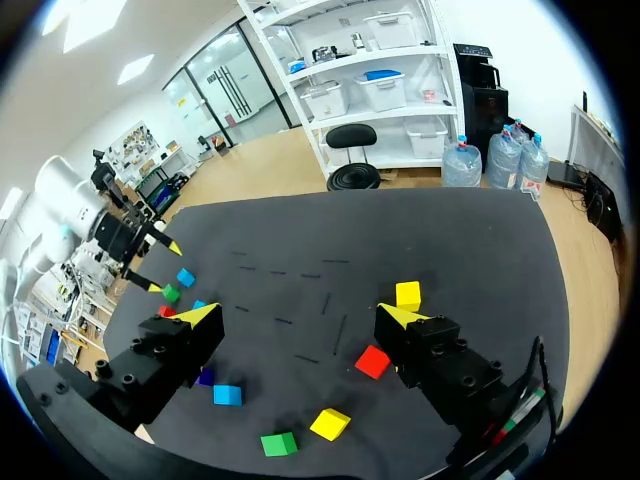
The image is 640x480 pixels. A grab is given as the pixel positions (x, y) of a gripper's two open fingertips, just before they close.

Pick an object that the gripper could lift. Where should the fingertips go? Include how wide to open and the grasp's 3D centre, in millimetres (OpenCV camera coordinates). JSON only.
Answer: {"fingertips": [[181, 287], [194, 271]], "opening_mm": 54, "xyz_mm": [-286, 114, 448]}

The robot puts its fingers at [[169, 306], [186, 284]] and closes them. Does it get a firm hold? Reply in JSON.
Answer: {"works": false, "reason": "blocked"}

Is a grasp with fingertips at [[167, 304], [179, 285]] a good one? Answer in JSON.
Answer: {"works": true}

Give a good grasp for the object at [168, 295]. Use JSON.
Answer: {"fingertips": [[166, 306], [181, 283]]}

